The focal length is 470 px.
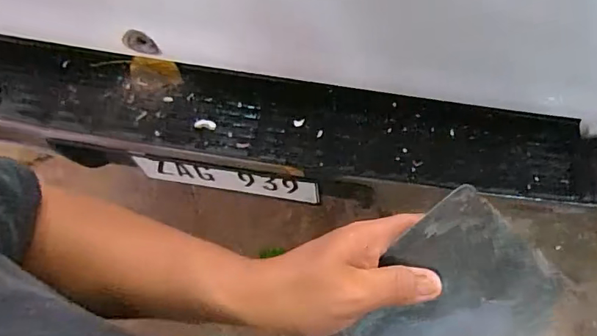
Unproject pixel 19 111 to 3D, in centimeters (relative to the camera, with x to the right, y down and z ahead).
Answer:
(-47.7, -10.4, 90.6)

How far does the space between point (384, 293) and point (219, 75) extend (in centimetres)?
69.7

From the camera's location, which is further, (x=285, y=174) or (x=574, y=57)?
(x=285, y=174)

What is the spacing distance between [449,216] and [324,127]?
0.57m

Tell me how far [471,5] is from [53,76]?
0.79 metres

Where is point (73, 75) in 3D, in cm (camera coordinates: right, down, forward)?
(-41.7, -18.0, 95.7)

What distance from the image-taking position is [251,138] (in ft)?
2.77

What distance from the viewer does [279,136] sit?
0.85 m

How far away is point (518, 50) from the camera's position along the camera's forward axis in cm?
64.1

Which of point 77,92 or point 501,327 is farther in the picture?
point 77,92

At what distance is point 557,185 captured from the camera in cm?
74.5

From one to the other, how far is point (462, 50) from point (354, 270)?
0.51 m

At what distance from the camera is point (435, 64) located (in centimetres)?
72.0

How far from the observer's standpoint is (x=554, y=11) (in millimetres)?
566

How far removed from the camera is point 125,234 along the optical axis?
37.6 cm

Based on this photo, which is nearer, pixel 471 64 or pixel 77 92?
pixel 471 64

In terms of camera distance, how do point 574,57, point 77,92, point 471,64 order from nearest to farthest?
point 574,57 → point 471,64 → point 77,92

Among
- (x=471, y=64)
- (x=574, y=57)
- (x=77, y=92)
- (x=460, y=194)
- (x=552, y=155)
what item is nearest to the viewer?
(x=460, y=194)

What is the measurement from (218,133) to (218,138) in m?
0.01

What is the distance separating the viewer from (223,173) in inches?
40.84

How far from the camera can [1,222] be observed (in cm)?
34.6

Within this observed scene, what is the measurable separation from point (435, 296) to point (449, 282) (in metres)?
0.01

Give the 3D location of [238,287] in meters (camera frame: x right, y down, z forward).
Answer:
(-0.036, 0.076, 0.320)
